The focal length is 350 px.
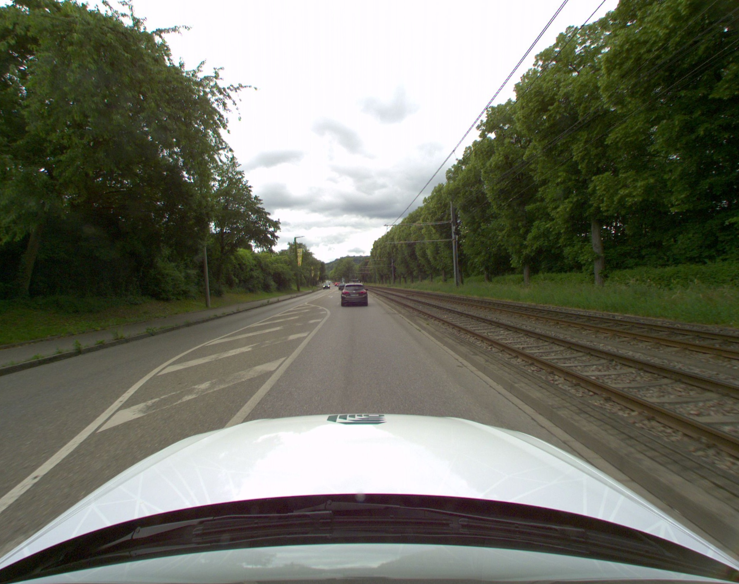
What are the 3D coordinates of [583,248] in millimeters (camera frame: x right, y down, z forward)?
(12964, -2656, 21981)

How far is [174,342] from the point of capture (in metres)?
9.91

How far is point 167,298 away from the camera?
22.1m

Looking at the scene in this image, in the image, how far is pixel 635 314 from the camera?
12.4m

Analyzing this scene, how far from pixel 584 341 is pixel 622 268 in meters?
14.5

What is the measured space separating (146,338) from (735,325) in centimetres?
1709

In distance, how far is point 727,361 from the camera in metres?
6.57

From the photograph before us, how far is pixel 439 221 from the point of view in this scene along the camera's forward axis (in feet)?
129

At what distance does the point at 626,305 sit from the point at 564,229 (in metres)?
10.8

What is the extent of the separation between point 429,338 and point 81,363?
27.4ft

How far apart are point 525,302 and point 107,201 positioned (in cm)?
2258

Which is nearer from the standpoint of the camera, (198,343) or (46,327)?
(198,343)

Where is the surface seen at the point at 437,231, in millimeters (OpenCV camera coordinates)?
(8347, -7421, 43662)

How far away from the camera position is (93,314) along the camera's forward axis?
1486 centimetres

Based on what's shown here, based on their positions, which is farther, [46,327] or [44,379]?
[46,327]

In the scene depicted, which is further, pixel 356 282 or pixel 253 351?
pixel 356 282

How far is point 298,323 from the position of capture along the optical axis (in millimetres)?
13411

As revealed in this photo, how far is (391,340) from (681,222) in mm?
16791

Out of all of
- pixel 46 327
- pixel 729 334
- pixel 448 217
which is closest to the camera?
pixel 729 334

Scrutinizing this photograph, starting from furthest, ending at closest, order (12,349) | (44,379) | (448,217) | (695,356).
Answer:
(448,217) → (12,349) → (695,356) → (44,379)

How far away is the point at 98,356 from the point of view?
860 centimetres

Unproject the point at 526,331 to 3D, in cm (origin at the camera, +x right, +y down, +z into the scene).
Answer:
(444, 110, 1029)

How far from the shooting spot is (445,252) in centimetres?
4355
